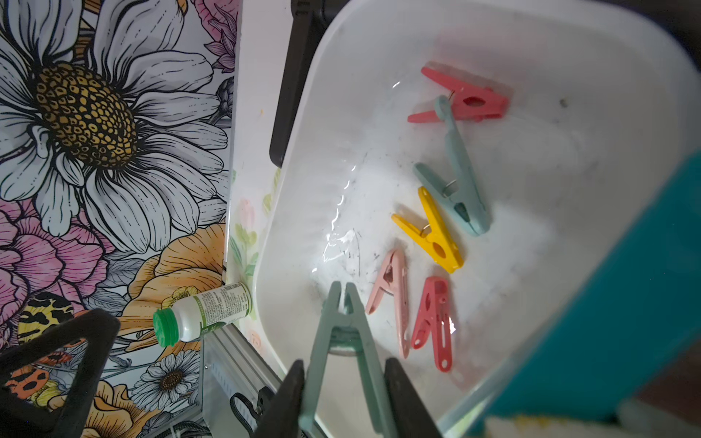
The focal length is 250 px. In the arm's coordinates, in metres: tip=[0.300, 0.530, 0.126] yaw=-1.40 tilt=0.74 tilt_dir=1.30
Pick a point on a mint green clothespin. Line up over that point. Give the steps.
Mint green clothespin: at (343, 341)
Where the gripper would land: (437, 286)
Offset right in the picture ≈ -0.005 m
Offset up in the picture ≈ 0.006 m, ignoring height (the point only appears below the landing spot because of the viewpoint)
Picture right, in the arm's axes = (cos(yaw), sin(yaw)) = (cos(-1.40), sin(-1.40)) = (0.170, -0.985)
Picture up, in the arm's axes = (-sin(yaw), cos(yaw)) = (0.985, 0.170)
Move = offset right × picture right + offset up × picture up = -0.005 × (0.170, -0.985) + 0.006 × (0.985, 0.170) = (0.005, 0.006) m
New position = tip + move = (0.300, 0.530) + (0.005, 0.006) = (0.305, 0.536) m
Length of the move = √(0.005² + 0.006²) = 0.008 m
Lined up before moving (within 0.02 m)? 0.008 < 0.02, so yes
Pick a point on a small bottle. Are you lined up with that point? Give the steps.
Small bottle: at (205, 311)
Where the gripper would land: (437, 286)
Offset right in the picture ≈ -0.260 m
Offset up in the picture ≈ -0.081 m
Picture right, in the arm's axes = (cos(yaw), sin(yaw)) = (cos(-1.40), sin(-1.40)) = (0.170, -0.985)
Picture up, in the arm's axes = (-sin(yaw), cos(yaw)) = (0.985, 0.170)
Move = offset right × picture right + offset up × picture up = -0.260 × (0.170, -0.985) + (-0.081) × (0.985, 0.170) = (-0.124, 0.242) m
New position = tip + move = (0.300, 0.530) + (-0.124, 0.242) = (0.176, 0.772) m
Length of the move = √((-0.124)² + 0.242²) = 0.272 m
Lined up (within 0.02 m)? 0.272 ≥ 0.02, so no
